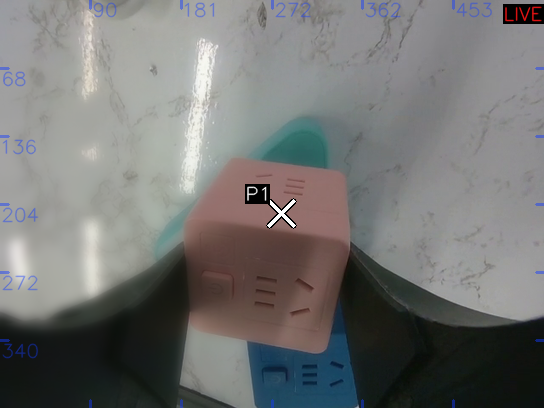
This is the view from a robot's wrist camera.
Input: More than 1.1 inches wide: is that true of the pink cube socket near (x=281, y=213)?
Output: Yes.
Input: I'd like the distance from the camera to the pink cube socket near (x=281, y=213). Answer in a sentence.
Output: Its depth is about 4.8 inches.
